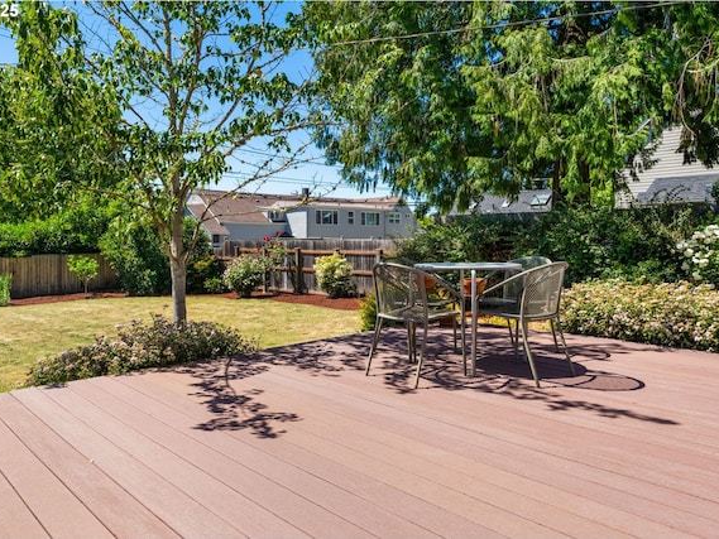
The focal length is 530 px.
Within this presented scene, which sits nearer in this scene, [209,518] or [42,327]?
[209,518]

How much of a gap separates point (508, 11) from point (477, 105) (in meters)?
1.61

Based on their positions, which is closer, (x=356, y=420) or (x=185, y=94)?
(x=356, y=420)

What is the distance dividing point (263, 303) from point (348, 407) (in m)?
8.43

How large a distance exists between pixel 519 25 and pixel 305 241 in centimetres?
693

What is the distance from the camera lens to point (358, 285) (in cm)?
1196

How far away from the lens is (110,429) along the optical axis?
2939 millimetres

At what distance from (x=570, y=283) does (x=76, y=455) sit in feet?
22.5

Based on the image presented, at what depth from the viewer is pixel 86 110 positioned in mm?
4113

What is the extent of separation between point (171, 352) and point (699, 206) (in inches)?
279

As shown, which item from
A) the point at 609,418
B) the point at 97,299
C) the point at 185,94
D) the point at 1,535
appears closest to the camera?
the point at 1,535

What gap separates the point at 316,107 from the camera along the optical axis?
17.2 ft

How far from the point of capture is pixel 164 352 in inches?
178

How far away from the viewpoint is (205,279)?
13.9 metres

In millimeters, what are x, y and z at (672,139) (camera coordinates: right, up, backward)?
(9242, 3838, -15462)

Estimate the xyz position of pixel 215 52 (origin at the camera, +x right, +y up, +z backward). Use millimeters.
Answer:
(-1396, 2107, -5133)

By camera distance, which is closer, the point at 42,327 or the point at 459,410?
the point at 459,410

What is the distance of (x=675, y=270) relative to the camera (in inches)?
271

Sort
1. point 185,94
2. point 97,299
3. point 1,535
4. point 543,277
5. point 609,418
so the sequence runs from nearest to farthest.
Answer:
point 1,535 < point 609,418 < point 543,277 < point 185,94 < point 97,299

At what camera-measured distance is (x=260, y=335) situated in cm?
743

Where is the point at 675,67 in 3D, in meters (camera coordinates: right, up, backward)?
(4.42, 2.83, -7.33)

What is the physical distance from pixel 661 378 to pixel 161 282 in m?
11.7

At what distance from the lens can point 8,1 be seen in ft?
11.9
